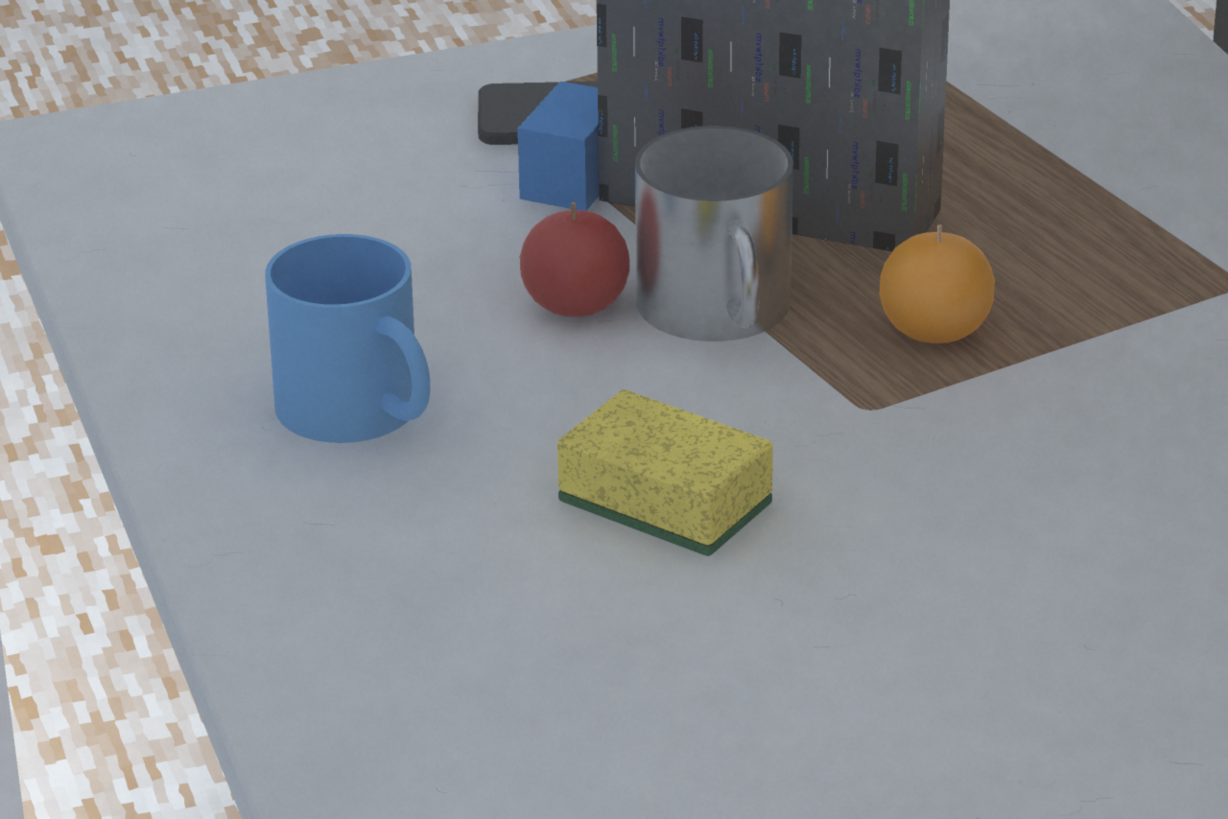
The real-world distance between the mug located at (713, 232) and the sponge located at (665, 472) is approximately 20 cm.
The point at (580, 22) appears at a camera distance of 427 cm.
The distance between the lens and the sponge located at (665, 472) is 183 cm.
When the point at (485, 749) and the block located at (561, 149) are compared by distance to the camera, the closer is the point at (485, 749).
